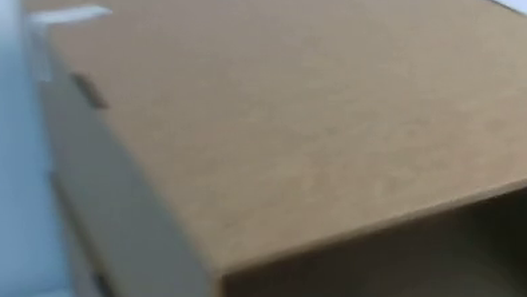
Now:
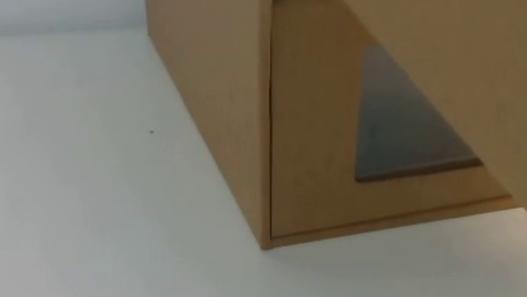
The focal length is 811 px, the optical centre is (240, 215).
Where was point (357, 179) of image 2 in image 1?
out of view
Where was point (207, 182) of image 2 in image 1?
out of view
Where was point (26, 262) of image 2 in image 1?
out of view
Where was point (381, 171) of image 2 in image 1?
out of view
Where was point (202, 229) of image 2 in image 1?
out of view
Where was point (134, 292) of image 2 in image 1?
out of view
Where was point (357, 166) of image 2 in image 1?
out of view
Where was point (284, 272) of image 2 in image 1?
out of view
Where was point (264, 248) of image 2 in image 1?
out of view
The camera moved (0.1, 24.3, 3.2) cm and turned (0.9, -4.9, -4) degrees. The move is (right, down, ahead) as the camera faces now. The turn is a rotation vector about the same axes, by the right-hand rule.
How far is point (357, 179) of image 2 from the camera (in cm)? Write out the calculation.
Match in image 1: out of view, so can't triangulate
Depth by eye ≈ 42.3 cm
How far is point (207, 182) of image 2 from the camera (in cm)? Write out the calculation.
Match in image 1: out of view, so can't triangulate
Depth by eye ≈ 49.3 cm
